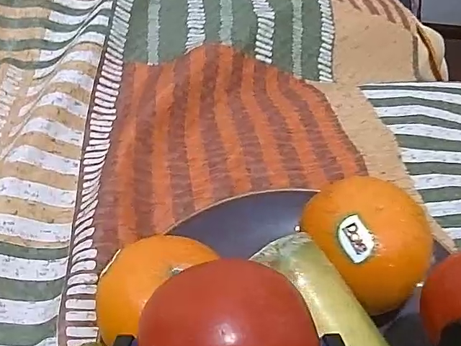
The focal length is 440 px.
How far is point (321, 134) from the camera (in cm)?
30.0
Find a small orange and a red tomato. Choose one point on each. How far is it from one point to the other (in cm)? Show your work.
Small orange: at (143, 264), depth ≈ 17.1 cm
Red tomato: at (227, 339), depth ≈ 9.3 cm
Gap in the image plane ≈ 3.5 cm
Depth gap = 17.1 - 9.3 = 7.8 cm
Straight-line distance = √(gap in the image plane² + depth gap²) = √(3.5² + 7.8²) = 8.5 cm
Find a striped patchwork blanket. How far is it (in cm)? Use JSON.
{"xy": [55, 88], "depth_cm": 27.2}
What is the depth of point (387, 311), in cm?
19.8
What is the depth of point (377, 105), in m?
0.324
